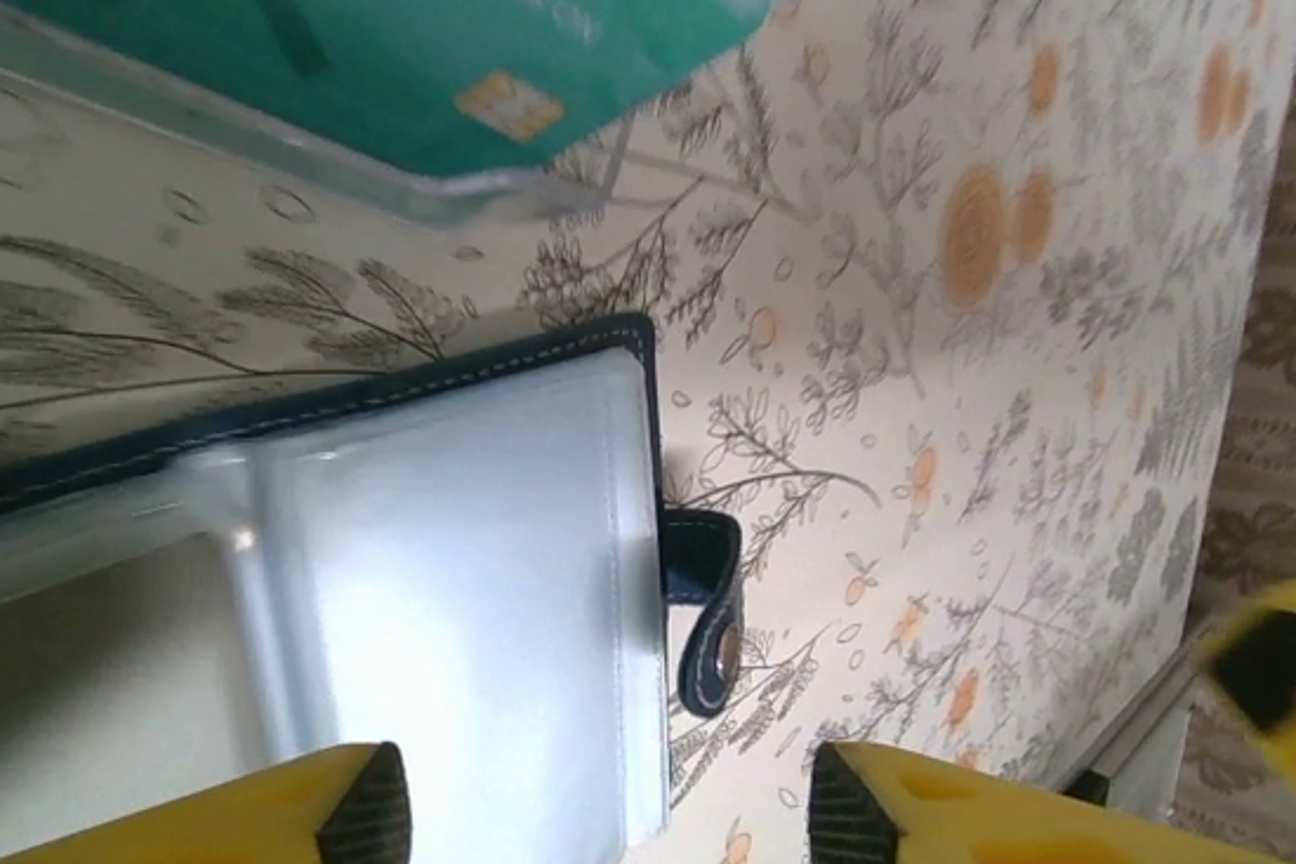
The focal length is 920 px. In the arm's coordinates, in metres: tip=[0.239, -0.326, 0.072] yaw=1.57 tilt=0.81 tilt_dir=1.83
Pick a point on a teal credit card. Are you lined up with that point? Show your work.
Teal credit card: at (451, 29)
Spot straight below the gripper: (350, 631)
Error right in the picture ≈ 0.003 m
Error up in the picture ≈ 0.075 m
Picture right, in the arm's axes = (cos(yaw), sin(yaw)) = (cos(1.57), sin(1.57)) = (0.001, 1.000)
Picture up, in the arm's axes = (-sin(yaw), cos(yaw)) = (-1.000, 0.001)
Move = error right × picture right + error up × picture up = 0.003 × (0.001, 1.000) + 0.075 × (-1.000, 0.001) = (-0.075, 0.003) m
New position = tip + move = (0.239, -0.326) + (-0.075, 0.003) = (0.164, -0.323) m
Distance to move = √((-0.075)² + 0.003²) = 0.075 m
Lined up (within 0.02 m)? 0.075 ≥ 0.02, so no
